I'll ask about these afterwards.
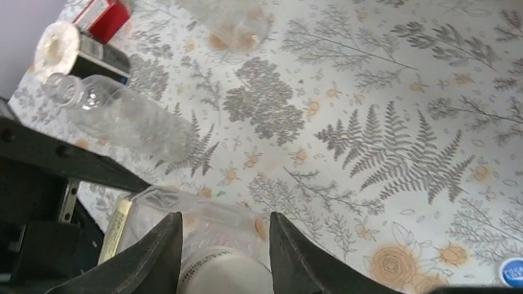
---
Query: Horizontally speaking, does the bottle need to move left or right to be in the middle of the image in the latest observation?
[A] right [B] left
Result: [A]
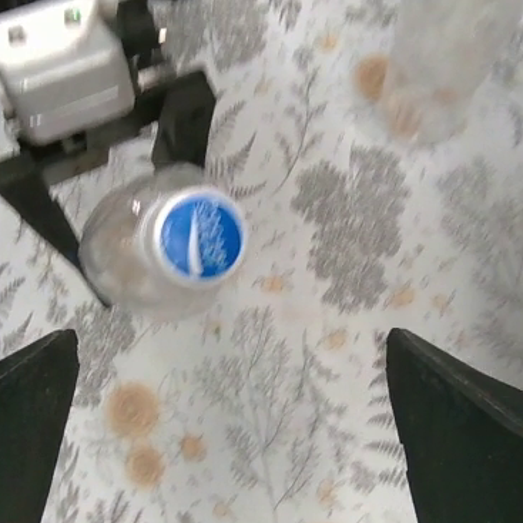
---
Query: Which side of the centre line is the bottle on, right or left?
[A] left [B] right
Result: [B]
